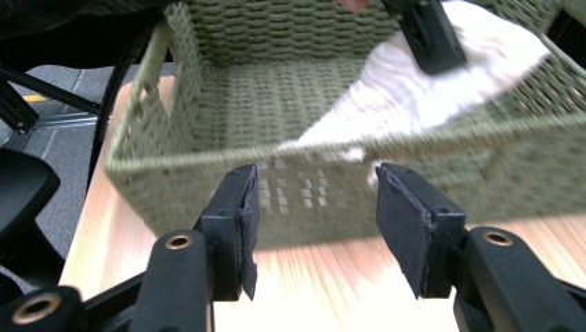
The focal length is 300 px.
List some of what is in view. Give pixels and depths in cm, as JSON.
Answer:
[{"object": "cloth", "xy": [415, 97], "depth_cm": 18.7}, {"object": "basket wall", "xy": [208, 187], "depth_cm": 17.5}]

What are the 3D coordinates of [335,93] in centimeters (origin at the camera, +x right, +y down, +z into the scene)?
(5.1, -8.7, 36.1)

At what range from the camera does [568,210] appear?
0.256 meters

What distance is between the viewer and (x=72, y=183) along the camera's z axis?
1089mm

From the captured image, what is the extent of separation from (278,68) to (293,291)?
276 millimetres

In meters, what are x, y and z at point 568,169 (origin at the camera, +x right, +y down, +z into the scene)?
(0.190, 0.003, 0.206)

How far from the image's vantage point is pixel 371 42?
1.280 feet

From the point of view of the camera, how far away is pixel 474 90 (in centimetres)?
16.5

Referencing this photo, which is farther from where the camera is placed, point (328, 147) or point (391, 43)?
point (391, 43)

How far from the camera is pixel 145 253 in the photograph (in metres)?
0.246

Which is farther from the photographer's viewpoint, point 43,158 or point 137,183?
point 43,158

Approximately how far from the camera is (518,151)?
18.3cm

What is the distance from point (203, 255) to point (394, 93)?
6.77 inches

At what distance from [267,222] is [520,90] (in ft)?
1.080

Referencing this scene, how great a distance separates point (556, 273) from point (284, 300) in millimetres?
214

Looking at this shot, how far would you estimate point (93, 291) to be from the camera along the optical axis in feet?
0.750

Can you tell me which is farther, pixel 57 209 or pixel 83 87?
pixel 83 87

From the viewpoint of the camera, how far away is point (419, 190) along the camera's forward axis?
8.1 cm
